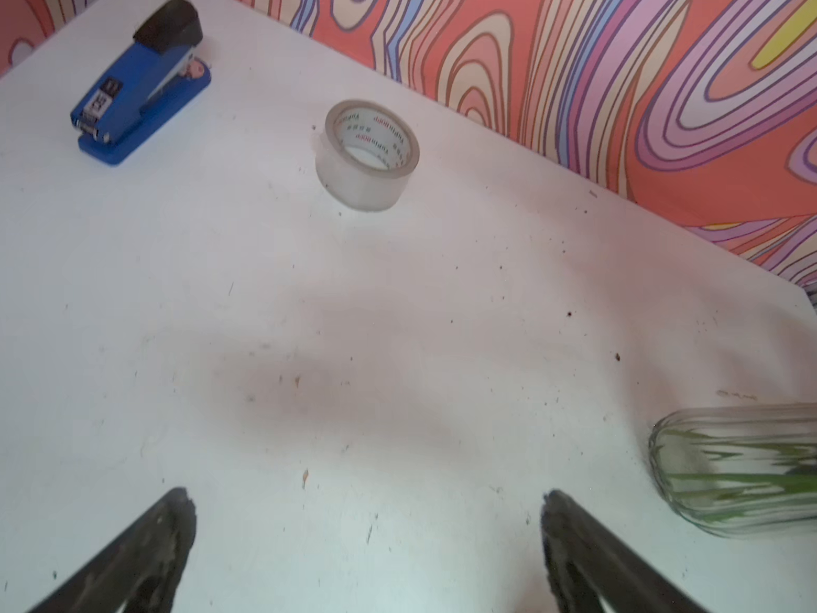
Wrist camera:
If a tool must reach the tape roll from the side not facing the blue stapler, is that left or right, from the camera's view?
right

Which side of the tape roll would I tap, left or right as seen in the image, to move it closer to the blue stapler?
right

